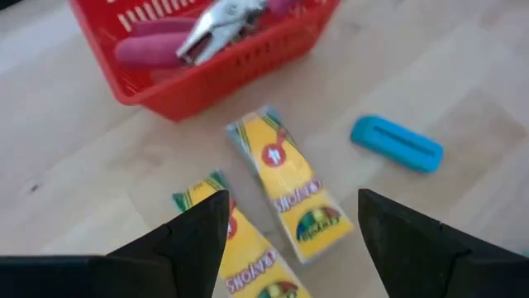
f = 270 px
Question: Which one is physically more compact, the yellow crayon pack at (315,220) or the blue eraser?
Answer: The blue eraser.

Question: The spot occupied by the red basket at (177,95) is where the yellow crayon pack at (315,220) needs to end up; what move in the camera's left/right, up/down and forward/back directions gets it there? No need to be exact.
Answer: 8 centimetres left, then 7 centimetres up, then 1 centimetre forward.

Question: Which way, left or right, should the blue eraser be dragged across the image to reach the yellow crayon pack?
Answer: Left.

Question: Tell me whether the yellow crayon pack needs to go down or up in the image to reach the blue eraser.
Answer: Up.

